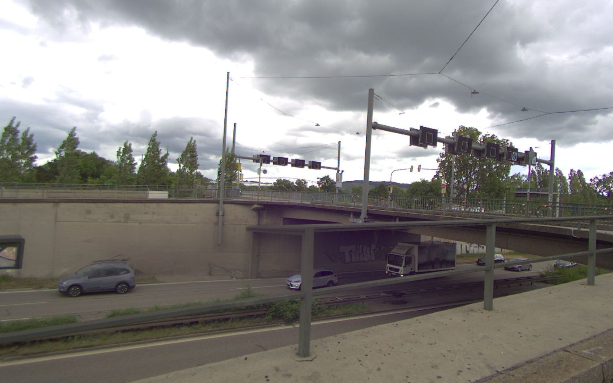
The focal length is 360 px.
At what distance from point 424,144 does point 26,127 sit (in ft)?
144

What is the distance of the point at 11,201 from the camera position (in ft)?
86.3

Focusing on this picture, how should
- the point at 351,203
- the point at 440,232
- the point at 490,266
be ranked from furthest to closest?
the point at 490,266 → the point at 351,203 → the point at 440,232

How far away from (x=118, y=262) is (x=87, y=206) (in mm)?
5085

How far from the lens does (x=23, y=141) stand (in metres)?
40.1

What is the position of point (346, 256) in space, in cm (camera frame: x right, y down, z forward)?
(467, 733, 4241)

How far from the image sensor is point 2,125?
3442 centimetres

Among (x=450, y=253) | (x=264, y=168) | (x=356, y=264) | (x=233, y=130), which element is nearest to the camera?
(x=264, y=168)

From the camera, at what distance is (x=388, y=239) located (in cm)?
4613

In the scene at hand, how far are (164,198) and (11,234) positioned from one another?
36.0 feet

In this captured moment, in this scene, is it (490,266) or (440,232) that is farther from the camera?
(490,266)

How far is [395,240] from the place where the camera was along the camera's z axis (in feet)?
154

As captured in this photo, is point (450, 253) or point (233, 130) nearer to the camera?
point (450, 253)

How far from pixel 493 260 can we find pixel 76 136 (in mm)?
53323

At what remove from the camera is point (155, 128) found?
1914 inches

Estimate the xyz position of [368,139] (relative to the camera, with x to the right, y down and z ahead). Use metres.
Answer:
(4.14, -3.35, 24.42)

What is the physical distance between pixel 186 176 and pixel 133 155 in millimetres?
6404

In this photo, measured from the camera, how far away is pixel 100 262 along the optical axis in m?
29.3

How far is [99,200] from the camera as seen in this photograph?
29.3m

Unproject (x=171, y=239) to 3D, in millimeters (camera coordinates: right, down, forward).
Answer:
(-12094, 4169, 32167)

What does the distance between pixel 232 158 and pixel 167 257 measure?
1754 centimetres

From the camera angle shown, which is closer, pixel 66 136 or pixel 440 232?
pixel 440 232

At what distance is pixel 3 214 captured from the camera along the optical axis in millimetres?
26052
